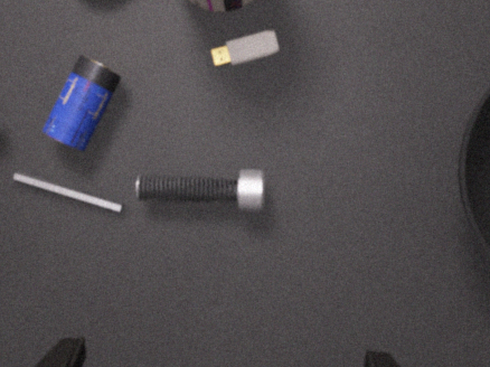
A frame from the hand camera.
The horizontal offset in the image from the tool tip to the battery is 0.11 m to the left.
Only counting the approach direction, the battery is forward of the fingertip plane by 0.27 m.
In the pointing direction, the distance still to close between the jaws and the bolt at (206, 189) is 0.25 m.
To bring the fingertips to the plug, the gripper must move 0.00 m to the right, 0.01 m up and 0.31 m forward.
To be level with the driver bit, the gripper must still advance 0.26 m.
